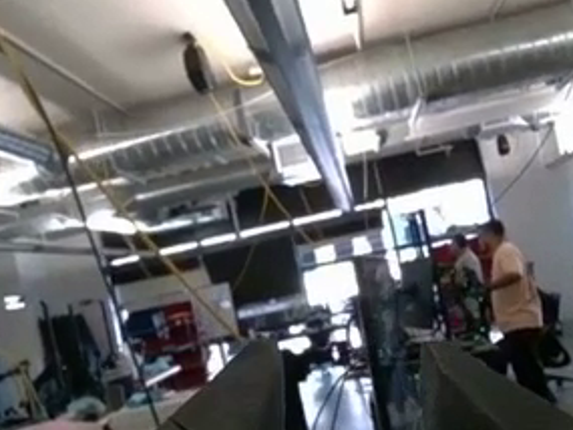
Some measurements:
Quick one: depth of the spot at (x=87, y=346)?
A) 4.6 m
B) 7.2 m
A
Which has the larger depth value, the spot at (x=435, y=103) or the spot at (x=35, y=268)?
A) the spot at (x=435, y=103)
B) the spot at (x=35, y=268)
B
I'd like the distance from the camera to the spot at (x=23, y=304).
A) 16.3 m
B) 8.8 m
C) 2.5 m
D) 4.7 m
D
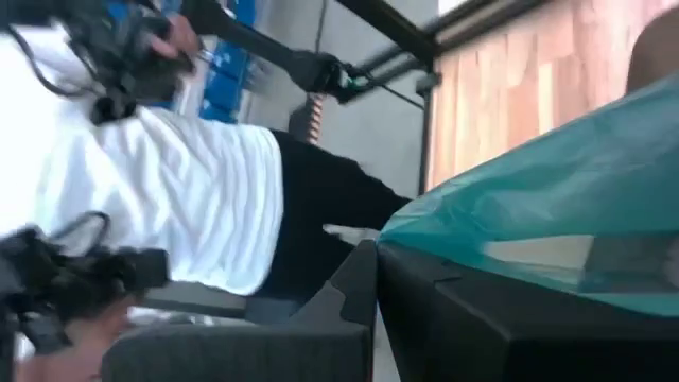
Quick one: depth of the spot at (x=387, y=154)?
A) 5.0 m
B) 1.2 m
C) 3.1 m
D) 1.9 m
D
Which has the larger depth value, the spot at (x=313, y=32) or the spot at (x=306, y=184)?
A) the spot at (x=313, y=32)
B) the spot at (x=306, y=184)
A
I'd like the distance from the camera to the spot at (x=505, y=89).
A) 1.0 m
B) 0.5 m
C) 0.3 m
B
